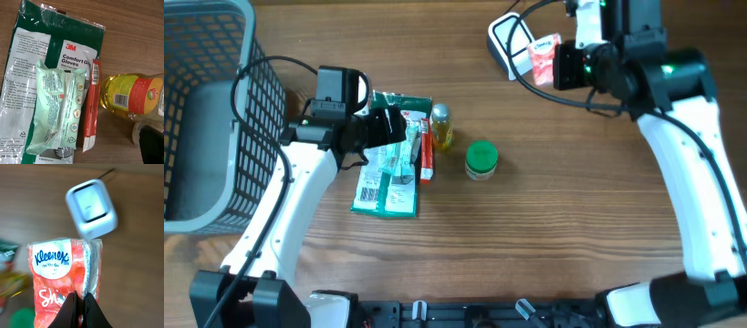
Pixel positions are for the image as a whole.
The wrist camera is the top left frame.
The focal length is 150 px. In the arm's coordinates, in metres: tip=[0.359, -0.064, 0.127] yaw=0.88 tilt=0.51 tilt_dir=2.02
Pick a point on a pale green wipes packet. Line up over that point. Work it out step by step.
Pale green wipes packet: at (55, 109)
Going straight down, the gripper lands at: (44, 108)
Gap right in the image ~ 0.013 m
Gap up in the image ~ -0.001 m
Image right, in the arm's axes = (cos(yaw), sin(yaw)) = (cos(0.88), sin(0.88)) = (0.637, 0.771)
Image up, in the arm's axes = (-sin(yaw), cos(yaw)) = (-0.771, 0.637)
Move = gap right * image right + gap up * image up = 0.013 * (0.637, 0.771) + (-0.001) * (-0.771, 0.637) = (0.009, 0.009) m
New position = tip + move = (0.359, -0.064) + (0.009, 0.009) = (0.368, -0.055) m
Distance to move = sqrt(0.009**2 + 0.009**2) = 0.013 m
Lined up before moving (within 0.02 m)? 0.013 < 0.02, so yes
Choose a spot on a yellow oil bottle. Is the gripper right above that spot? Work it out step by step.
Yellow oil bottle: at (140, 98)
Going straight down, the gripper lands at: (44, 108)
Gap right in the image ~ 0.100 m
Gap up in the image ~ 0.018 m
Image right, in the arm's axes = (cos(yaw), sin(yaw)) = (cos(0.88), sin(0.88)) = (0.637, 0.771)
Image up, in the arm's axes = (-sin(yaw), cos(yaw)) = (-0.771, 0.637)
Move = gap right * image right + gap up * image up = 0.100 * (0.637, 0.771) + 0.018 * (-0.771, 0.637) = (0.050, 0.089) m
New position = tip + move = (0.359, -0.064) + (0.050, 0.089) = (0.409, 0.025) m
Distance to move = sqrt(0.050**2 + 0.089**2) = 0.102 m
Lined up (within 0.02 m)? 0.102 >= 0.02, so no
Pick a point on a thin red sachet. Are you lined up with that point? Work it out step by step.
Thin red sachet: at (90, 109)
Going straight down, the gripper lands at: (44, 108)
Gap right in the image ~ 0.074 m
Gap up in the image ~ -0.006 m
Image right, in the arm's axes = (cos(yaw), sin(yaw)) = (cos(0.88), sin(0.88)) = (0.637, 0.771)
Image up, in the arm's axes = (-sin(yaw), cos(yaw)) = (-0.771, 0.637)
Move = gap right * image right + gap up * image up = 0.074 * (0.637, 0.771) + (-0.006) * (-0.771, 0.637) = (0.052, 0.053) m
New position = tip + move = (0.359, -0.064) + (0.052, 0.053) = (0.411, -0.011) m
Distance to move = sqrt(0.052**2 + 0.053**2) = 0.074 m
Lined up (within 0.02 m)? 0.074 >= 0.02, so no
